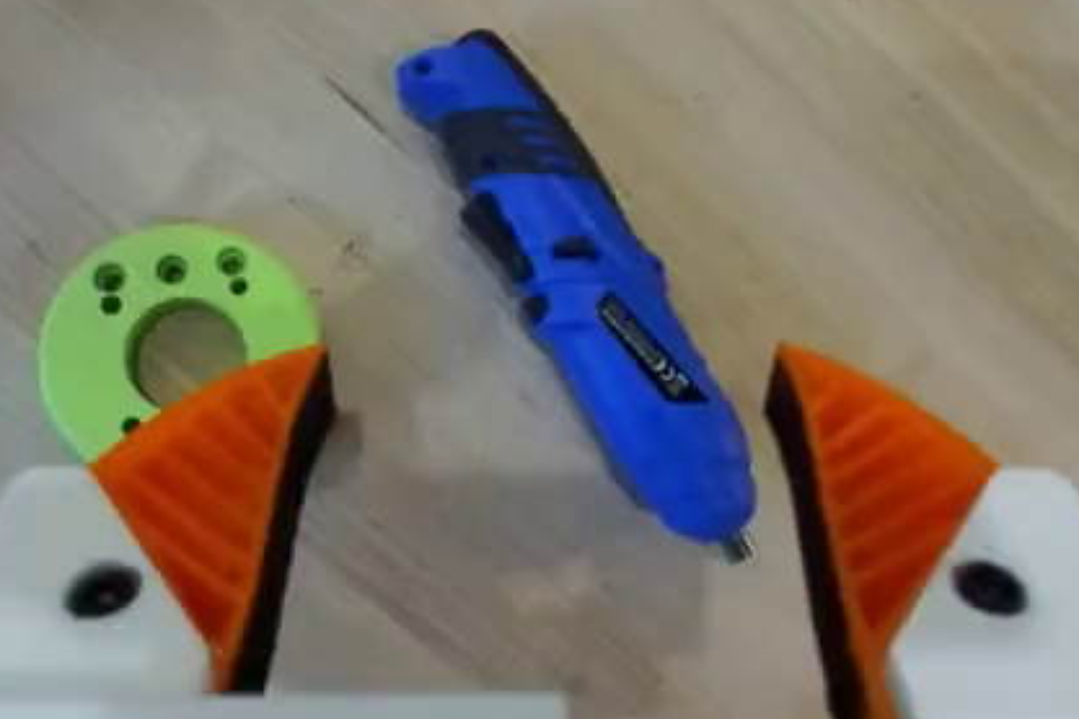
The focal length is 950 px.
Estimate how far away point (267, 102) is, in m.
0.35
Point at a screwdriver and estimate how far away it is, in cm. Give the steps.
Pixel: (583, 319)
Edges: (528, 333), (655, 258)
Span in the image = √((655 - 528)² + (333 - 258)²) = 147 px
True span ≈ 5.1 cm
Depth = focal length × true span / span in the image = 950 × 5.1 / 147 = 33.0 cm
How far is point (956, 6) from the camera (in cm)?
43.5
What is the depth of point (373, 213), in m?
0.35
